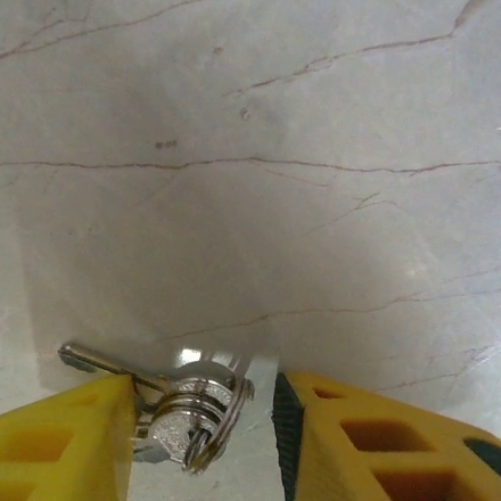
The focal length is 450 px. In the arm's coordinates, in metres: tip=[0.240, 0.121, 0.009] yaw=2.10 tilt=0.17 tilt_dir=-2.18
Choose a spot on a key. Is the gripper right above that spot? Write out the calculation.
Key: at (194, 404)
Where the gripper would land: (205, 398)
Offset right in the picture ≈ -0.003 m
Offset up in the picture ≈ -0.001 m
Picture right, in the arm's axes = (cos(yaw), sin(yaw)) = (cos(2.10), sin(2.10)) = (-0.505, 0.863)
Picture up, in the arm's axes = (-sin(yaw), cos(yaw)) = (-0.863, -0.505)
Move = offset right · picture right + offset up · picture up = -0.003 · (-0.505, 0.863) + (-0.001) · (-0.863, -0.505) = (0.002, -0.002) m
Goal = tip + move = (0.240, 0.121) + (0.002, -0.002) = (0.242, 0.119) m
Length of the move = √(0.002² + (-0.002)²) = 0.003 m
Lined up (within 0.02 m)? 0.003 < 0.02, so yes
